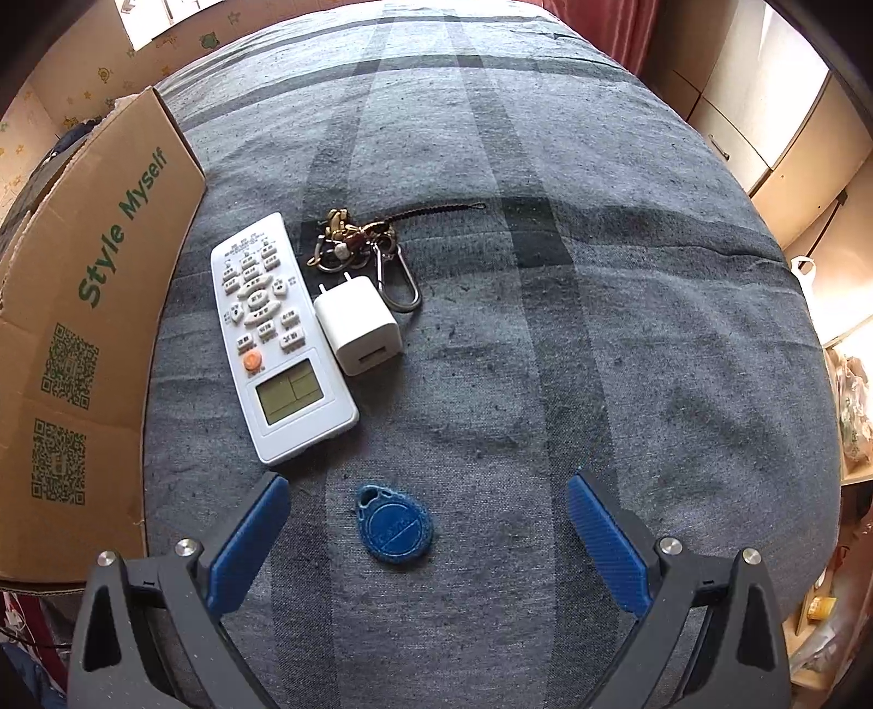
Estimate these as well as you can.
Input: Any idea how wide the small white charger at x=360, y=332 is in inches?
Output: 1.1in
Input: distance from the white remote at x=278, y=338 to the bed at x=627, y=327?
1) 2.3in 2) 1.4in 3) 6.2in 4) 3.8in
Output: 3
Input: How far apart, point to point, are the blue key fob at x=394, y=524 and the small white charger at x=360, y=332?
1) 2.9in 2) 1.4in 3) 5.9in
Output: 1
